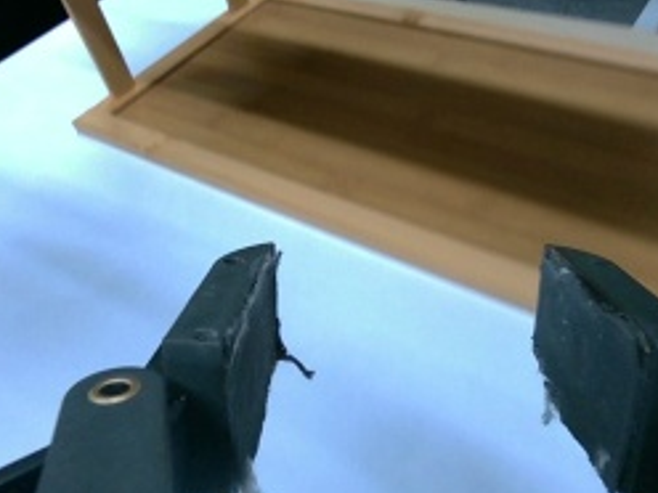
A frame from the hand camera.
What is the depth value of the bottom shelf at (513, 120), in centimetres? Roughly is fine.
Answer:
35 centimetres
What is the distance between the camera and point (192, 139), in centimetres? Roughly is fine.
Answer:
39 centimetres
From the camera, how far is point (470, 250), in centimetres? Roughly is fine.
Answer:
29 centimetres
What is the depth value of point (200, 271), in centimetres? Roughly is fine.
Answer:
32 centimetres
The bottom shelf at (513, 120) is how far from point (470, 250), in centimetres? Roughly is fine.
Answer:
11 centimetres
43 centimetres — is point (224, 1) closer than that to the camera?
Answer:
Nope
